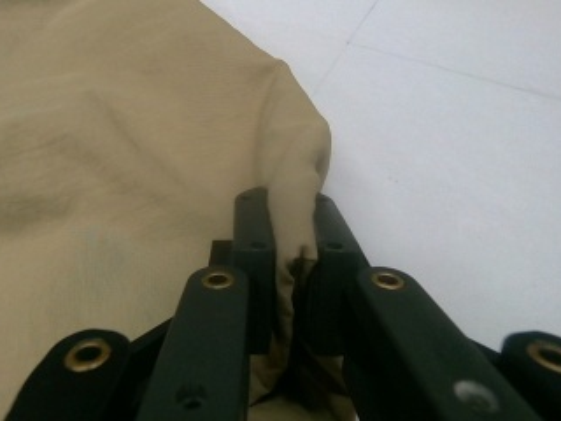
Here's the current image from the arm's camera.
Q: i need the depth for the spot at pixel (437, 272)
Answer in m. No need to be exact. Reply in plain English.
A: Relative to the camera, the spot at pixel (437, 272) sits at a depth of 0.12 metres.
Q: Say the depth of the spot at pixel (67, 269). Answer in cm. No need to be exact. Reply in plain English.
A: Seen from the camera, the spot at pixel (67, 269) lies at a depth of 9 centimetres.
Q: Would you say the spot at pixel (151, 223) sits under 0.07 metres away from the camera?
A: no
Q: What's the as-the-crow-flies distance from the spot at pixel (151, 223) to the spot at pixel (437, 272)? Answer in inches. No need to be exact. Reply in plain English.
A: A string stretched from the spot at pixel (151, 223) to the spot at pixel (437, 272) would measure 3 inches.
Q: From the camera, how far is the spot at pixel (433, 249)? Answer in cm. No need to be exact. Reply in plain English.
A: The spot at pixel (433, 249) sits 13 centimetres from the camera.
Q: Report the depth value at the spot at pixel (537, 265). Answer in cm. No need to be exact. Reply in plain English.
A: The spot at pixel (537, 265) lies at roughly 12 centimetres from the camera.
